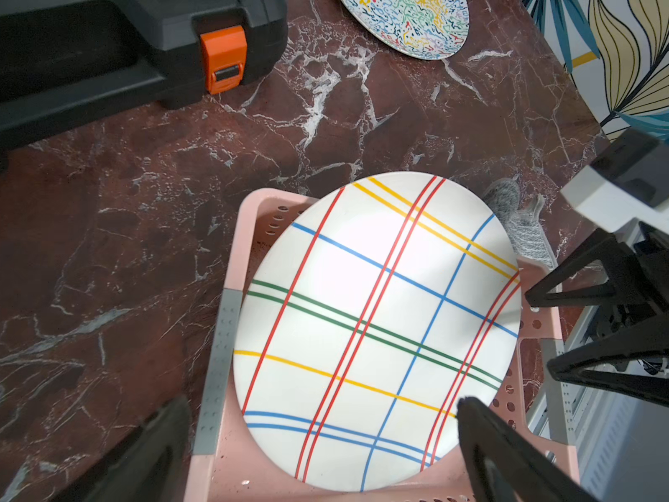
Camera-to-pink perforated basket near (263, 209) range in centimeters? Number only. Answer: 18.7
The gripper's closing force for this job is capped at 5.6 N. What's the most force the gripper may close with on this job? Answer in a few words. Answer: 5.6 N
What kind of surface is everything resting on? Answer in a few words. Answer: dark reddish-brown marble-look surface
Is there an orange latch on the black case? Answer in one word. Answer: Yes
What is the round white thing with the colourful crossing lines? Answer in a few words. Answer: a plate
